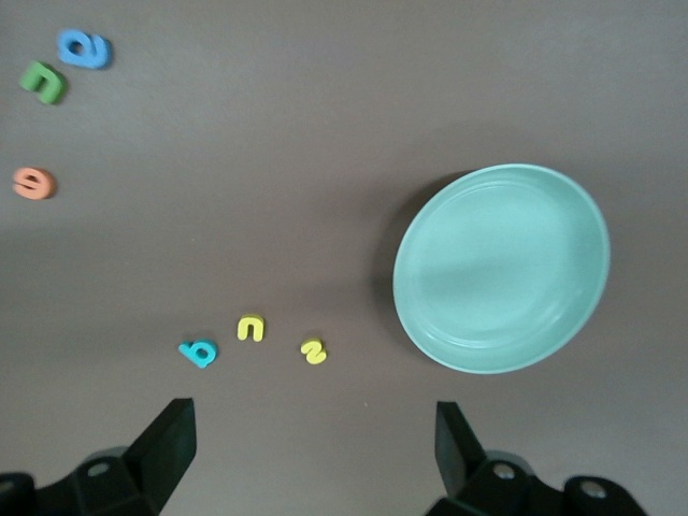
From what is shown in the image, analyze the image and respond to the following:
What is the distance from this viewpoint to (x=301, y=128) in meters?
0.35

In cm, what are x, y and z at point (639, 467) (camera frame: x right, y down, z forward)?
(34.2, 24.3, 48.2)

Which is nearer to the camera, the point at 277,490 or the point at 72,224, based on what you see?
the point at 72,224

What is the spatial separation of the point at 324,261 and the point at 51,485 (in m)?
0.29

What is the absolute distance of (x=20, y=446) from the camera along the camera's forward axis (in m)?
0.42

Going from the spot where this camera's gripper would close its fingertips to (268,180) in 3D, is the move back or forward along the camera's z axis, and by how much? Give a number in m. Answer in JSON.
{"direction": "forward", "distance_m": 0.193}

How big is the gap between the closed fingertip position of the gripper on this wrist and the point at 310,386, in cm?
26.8

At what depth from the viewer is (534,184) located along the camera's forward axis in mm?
362

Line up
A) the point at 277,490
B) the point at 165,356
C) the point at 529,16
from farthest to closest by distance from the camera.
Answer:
the point at 277,490
the point at 165,356
the point at 529,16

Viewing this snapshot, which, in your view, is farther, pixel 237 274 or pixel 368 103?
pixel 237 274

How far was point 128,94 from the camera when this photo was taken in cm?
32.9

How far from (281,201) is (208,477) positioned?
0.31 meters

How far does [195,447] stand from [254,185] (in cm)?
24.6

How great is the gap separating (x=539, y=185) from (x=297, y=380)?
29.2cm

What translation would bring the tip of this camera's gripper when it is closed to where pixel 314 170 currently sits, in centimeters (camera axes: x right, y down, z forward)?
(-1.7, -13.6, 19.3)

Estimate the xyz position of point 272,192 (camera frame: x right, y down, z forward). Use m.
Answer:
(-0.064, -0.058, 0.360)

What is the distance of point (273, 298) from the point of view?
39.0 cm

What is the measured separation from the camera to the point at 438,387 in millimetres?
432

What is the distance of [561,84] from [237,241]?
12.20 inches

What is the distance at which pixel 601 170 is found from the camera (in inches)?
14.69

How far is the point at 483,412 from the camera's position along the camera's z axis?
0.45 metres

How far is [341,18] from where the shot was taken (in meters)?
0.32

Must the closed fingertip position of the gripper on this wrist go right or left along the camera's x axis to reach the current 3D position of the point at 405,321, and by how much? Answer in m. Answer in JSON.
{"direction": "right", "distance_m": 0.065}

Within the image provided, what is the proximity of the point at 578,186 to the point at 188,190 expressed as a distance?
0.33m

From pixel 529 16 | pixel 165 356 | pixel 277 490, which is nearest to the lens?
pixel 529 16

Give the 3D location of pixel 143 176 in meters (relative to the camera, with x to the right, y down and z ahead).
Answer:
(-0.171, -0.070, 0.349)

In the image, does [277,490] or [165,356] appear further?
[277,490]
